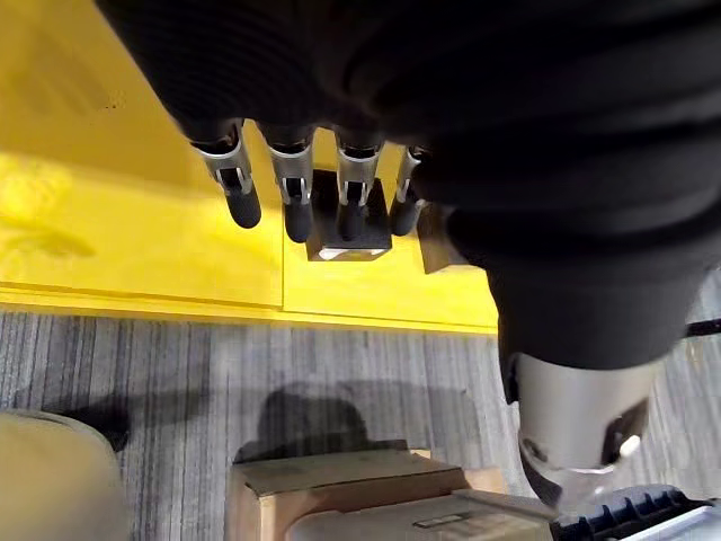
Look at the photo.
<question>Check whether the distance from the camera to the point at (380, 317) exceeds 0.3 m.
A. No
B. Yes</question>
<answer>B.</answer>
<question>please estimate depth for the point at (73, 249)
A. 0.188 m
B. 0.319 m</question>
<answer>B.</answer>
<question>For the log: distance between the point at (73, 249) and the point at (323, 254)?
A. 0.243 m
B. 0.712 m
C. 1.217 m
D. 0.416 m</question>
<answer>A.</answer>
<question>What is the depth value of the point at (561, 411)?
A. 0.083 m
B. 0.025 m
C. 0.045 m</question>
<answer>A.</answer>
